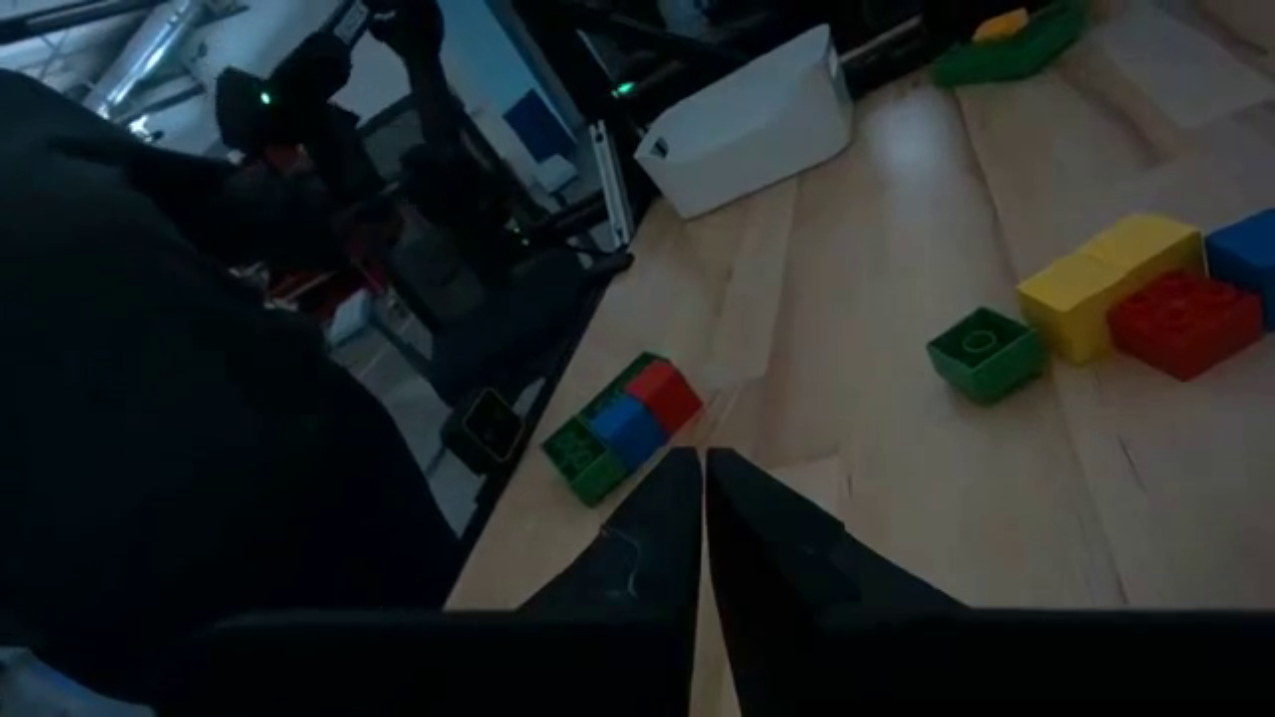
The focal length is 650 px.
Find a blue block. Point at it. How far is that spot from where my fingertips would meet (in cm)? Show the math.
Where the fingertips would meet: at (707, 471), depth: about 10.9 cm
Blue block: at (626, 427), depth: about 37.4 cm
Forward = object depth - fingertip depth = 37.4 - 10.9 = 26.5 cm
Right of the fingertips: about -2.1 cm
Down from the fingertips: about 1.9 cm
Total distance = sqrt(forward^2 + right^2 + down^2) = sqrt(26.5^2 + (-2.1)^2 + 1.9^2) = 26.7 cm
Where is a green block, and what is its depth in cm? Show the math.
Position in the image: (989, 355)
Edges: (964, 318), (1012, 389)
Apparent span = sqrt((1012 - 964)^2 + (389 - 318)^2) = 86 px
Actual span: about 3.7 cm
Depth = focal length * actual span / apparent span = 650 * 3.7 / 86 = 28.0 cm
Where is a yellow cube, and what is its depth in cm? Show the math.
Position in the image: (1068, 297)
Edges: (1054, 264), (1108, 348)
Apparent span = sqrt((1108 - 1054)^2 + (348 - 264)^2) = 100 px
Actual span: about 4.0 cm
Depth = focal length * actual span / apparent span = 650 * 4.0 / 100 = 26.0 cm
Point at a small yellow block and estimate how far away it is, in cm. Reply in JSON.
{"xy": [1003, 30], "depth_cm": 52.6}
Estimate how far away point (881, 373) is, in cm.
33.1
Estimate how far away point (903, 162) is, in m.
0.494
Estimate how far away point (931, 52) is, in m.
0.624
